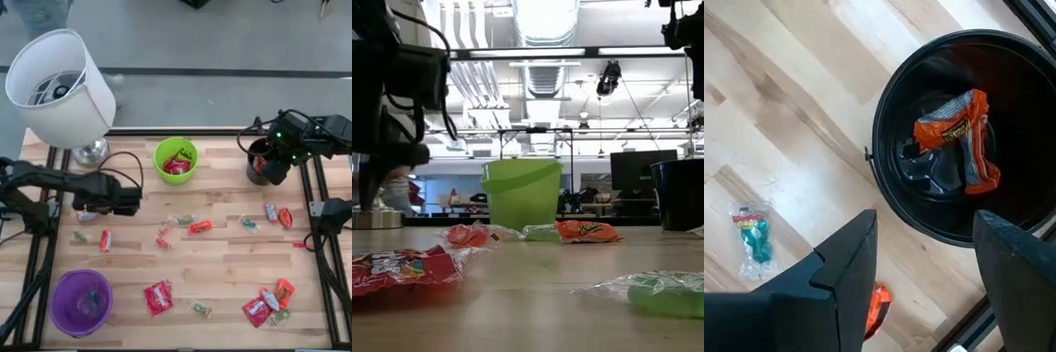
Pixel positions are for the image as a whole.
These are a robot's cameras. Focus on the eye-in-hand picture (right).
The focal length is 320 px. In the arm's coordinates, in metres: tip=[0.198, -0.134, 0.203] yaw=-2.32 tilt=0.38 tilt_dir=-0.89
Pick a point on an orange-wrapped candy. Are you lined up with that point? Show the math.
Orange-wrapped candy: at (959, 132)
Where the gripper would land: (908, 201)
Error right in the image ≈ 0.051 m
Error up in the image ≈ 0.060 m
Image right, in the arm's axes = (cos(yaw), sin(yaw)) = (cos(-2.32), sin(-2.32)) = (-0.681, -0.732)
Image up, in the arm's axes = (-sin(yaw), cos(yaw)) = (0.732, -0.681)
Move = error right · image right + error up · image up = 0.051 · (-0.681, -0.732) + 0.060 · (0.732, -0.681) = (0.009, -0.078) m
New position = tip + move = (0.198, -0.134) + (0.009, -0.078) = (0.207, -0.212) m
Length of the move = √(0.009² + (-0.078)²) = 0.079 m
Lined up (within 0.02 m)? 0.079 ≥ 0.02, so no
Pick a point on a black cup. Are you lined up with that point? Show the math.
Black cup: at (1037, 137)
Where the gripper would land: (908, 201)
Error right in the image ≈ 0.109 m
Error up in the image ≈ 0.051 m
Image right, in the arm's axes = (cos(yaw), sin(yaw)) = (cos(-2.32), sin(-2.32)) = (-0.681, -0.732)
Image up, in the arm's axes = (-sin(yaw), cos(yaw)) = (0.732, -0.681)
Move = error right · image right + error up · image up = 0.109 · (-0.681, -0.732) + 0.051 · (0.732, -0.681) = (-0.037, -0.115) m
New position = tip + move = (0.198, -0.134) + (-0.037, -0.115) = (0.161, -0.249) m
Length of the move = √((-0.037)² + (-0.115)²) = 0.121 m
Lined up (within 0.02 m)? 0.121 ≥ 0.02, so no
